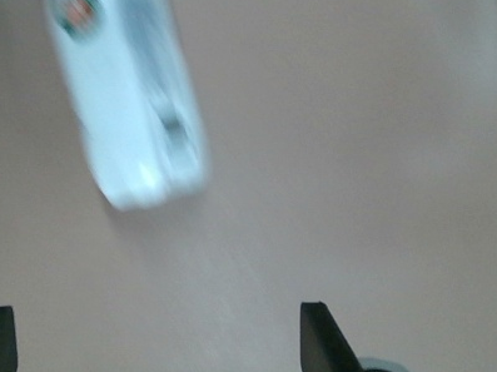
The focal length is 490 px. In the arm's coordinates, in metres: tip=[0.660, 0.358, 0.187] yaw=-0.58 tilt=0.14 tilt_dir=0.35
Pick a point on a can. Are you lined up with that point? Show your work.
Can: at (115, 23)
Going straight down, the gripper lands at: (152, 220)
Error right in the image: about -0.020 m
Error up in the image: about 0.128 m
Image right, in the arm's axes = (cos(yaw), sin(yaw)) = (cos(-0.58), sin(-0.58)) = (0.836, -0.548)
Image up, in the arm's axes = (-sin(yaw), cos(yaw)) = (0.548, 0.836)
Move = error right * image right + error up * image up = -0.020 * (0.836, -0.548) + 0.128 * (0.548, 0.836) = (0.053, 0.118) m
Target = tip + move = (0.660, 0.358) + (0.053, 0.118) = (0.713, 0.476) m
Length of the move = sqrt(0.053^2 + 0.118^2) = 0.129 m
Lined up (within 0.02 m)? 0.129 >= 0.02, so no
